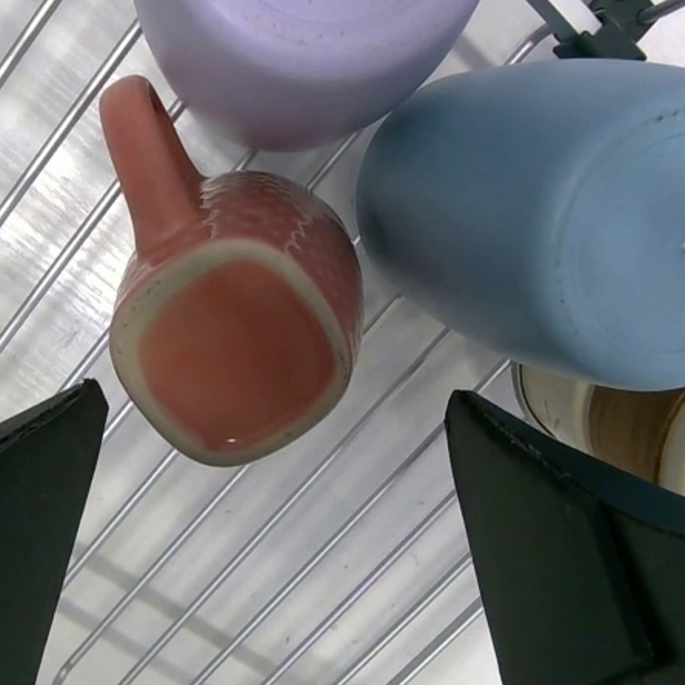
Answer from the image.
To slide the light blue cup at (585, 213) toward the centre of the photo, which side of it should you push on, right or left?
right
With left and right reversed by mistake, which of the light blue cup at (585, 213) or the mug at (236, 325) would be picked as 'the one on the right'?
the mug
